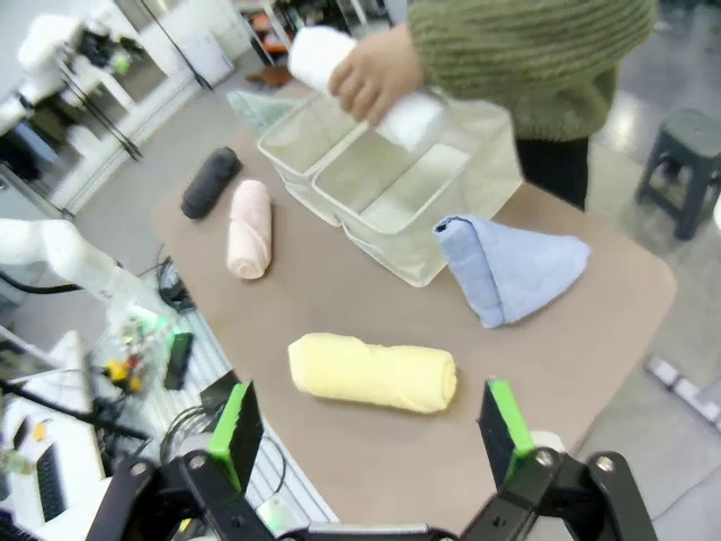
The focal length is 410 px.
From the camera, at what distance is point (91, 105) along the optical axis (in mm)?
3324

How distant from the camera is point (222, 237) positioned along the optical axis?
0.903 metres

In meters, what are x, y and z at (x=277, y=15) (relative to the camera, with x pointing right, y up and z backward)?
(-0.656, 2.068, -2.686)

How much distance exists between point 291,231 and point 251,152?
0.369 metres

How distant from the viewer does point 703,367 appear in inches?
42.68

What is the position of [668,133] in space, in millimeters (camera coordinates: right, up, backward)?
(1138, 540, -1134)

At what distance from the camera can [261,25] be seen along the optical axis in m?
2.936

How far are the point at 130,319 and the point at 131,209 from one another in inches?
102.37

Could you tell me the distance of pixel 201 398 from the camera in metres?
0.860

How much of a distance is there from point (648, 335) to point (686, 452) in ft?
3.399

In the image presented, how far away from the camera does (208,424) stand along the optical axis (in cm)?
81.4

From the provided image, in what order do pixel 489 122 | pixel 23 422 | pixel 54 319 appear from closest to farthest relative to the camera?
pixel 489 122 < pixel 23 422 < pixel 54 319

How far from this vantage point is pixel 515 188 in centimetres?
65.9

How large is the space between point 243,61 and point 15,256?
3.914 m

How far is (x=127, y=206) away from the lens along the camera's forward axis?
316.4cm

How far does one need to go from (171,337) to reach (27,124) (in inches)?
145.44

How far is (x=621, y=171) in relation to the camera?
159.5 centimetres

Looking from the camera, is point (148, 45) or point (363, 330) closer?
point (363, 330)

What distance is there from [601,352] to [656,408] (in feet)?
3.336

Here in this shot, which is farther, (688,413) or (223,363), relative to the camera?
(688,413)

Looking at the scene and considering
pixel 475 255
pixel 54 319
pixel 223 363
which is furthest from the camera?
pixel 54 319

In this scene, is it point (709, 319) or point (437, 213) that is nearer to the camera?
point (437, 213)

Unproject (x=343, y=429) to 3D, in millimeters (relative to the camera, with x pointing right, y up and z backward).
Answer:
(-27, -220, -569)
